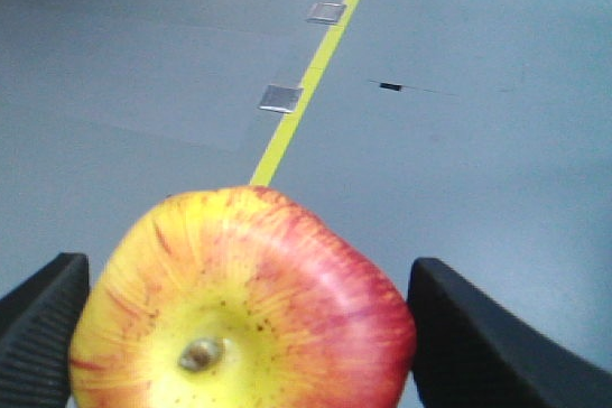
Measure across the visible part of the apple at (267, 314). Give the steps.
Real size ≈ 6.8 cm
Edges: (82, 314), (409, 314)
Size in pixels = 409 - 82 = 327 px
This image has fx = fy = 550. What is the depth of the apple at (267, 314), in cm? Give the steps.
Depth = focal length · real size / size in pixels = 550 · 6.8 / 327 = 11.4 cm
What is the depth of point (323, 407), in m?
0.104
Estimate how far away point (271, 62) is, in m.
1.886
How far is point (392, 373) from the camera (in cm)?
11.0
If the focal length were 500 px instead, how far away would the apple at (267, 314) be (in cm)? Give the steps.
Depth = focal length · real size / size in pixels = 500 · 6.8 / 327 = 10.4 cm
